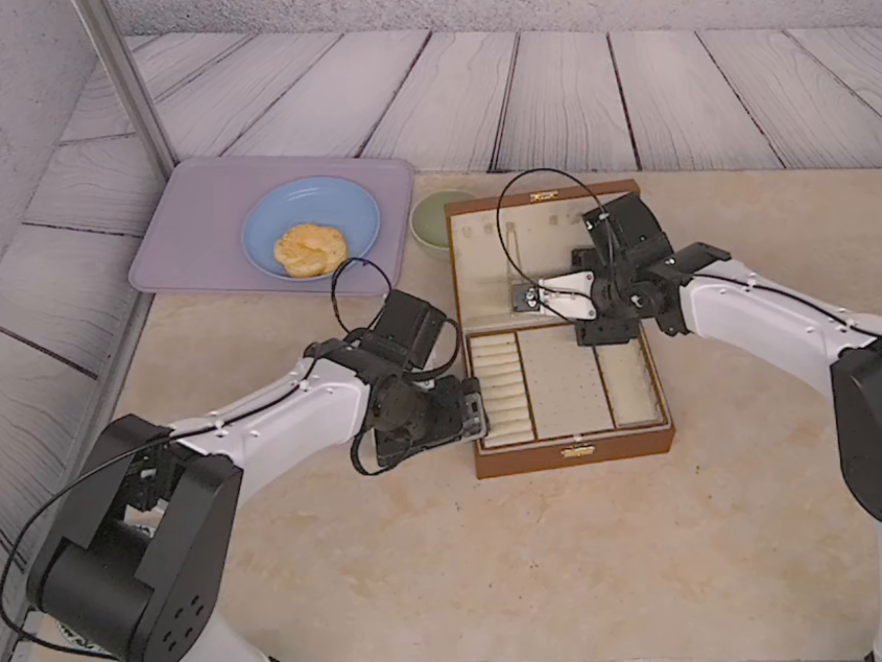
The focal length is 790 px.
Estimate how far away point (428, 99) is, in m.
1.16
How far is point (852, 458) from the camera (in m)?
0.55
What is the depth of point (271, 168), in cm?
123.9
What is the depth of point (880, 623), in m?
0.65
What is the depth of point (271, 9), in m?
1.05
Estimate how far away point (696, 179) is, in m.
1.25
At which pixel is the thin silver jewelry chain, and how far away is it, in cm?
(344, 501), 90.3 cm
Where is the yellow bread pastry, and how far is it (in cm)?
(307, 250), 109.6 cm
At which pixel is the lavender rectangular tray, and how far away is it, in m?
(212, 197), 1.208 m
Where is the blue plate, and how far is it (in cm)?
(304, 198), 119.0 cm
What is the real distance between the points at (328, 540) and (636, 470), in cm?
35.8
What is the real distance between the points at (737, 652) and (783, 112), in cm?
73.9
